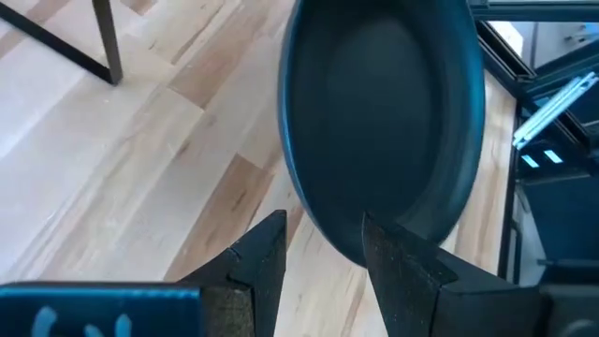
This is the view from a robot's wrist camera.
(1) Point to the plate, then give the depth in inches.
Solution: (385, 122), 8 inches
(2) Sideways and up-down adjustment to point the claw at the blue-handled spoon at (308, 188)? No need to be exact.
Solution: no blue-handled spoon in this image
